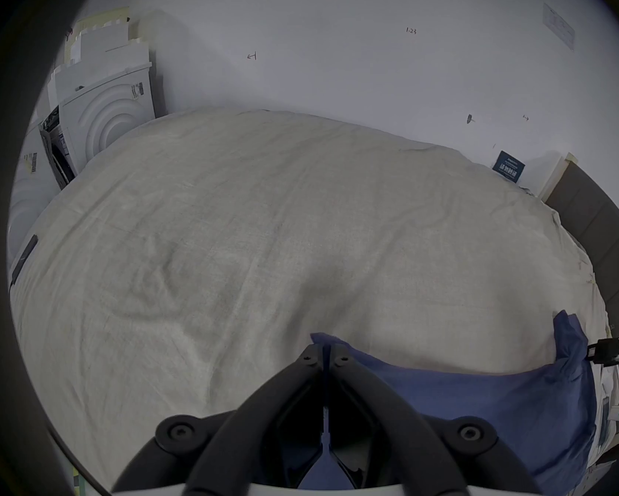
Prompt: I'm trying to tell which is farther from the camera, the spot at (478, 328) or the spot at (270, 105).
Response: spot at (270, 105)

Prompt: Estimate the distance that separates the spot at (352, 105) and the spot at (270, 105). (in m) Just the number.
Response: 0.377

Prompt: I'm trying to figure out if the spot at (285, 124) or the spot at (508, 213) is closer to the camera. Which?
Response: spot at (508, 213)

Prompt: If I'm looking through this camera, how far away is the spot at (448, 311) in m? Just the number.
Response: 0.224

